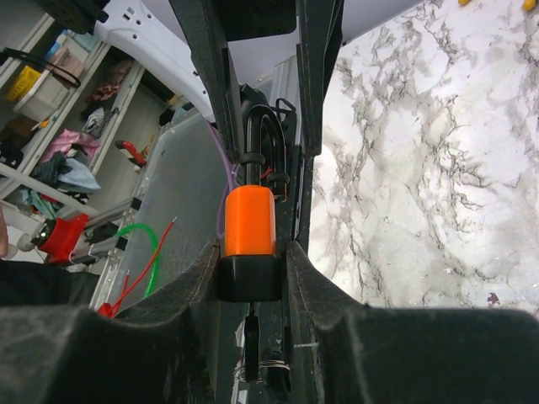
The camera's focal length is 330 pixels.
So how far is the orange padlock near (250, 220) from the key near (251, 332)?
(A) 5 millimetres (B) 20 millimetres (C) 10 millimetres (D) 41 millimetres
(D)
